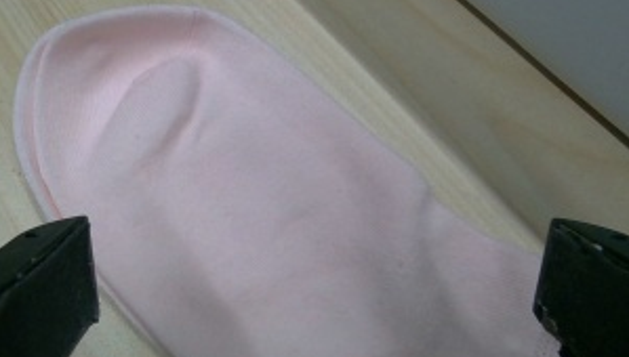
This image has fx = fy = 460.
> As seen in the photo, which lies farther from the camera: the sock located at column 293, row 268 or the spot at pixel column 167, row 78?
spot at pixel column 167, row 78
> Is the spot at pixel column 394, row 14 further back in the scene than the spot at pixel column 305, row 328?
Yes
> Range to the spot at pixel column 270, row 256, in mm?
128
> What distance is the spot at pixel column 262, row 147 from the camera at, in mm?
141
> Please report the distance between the lens and the spot at pixel column 627, row 135. Measure in mm.
142
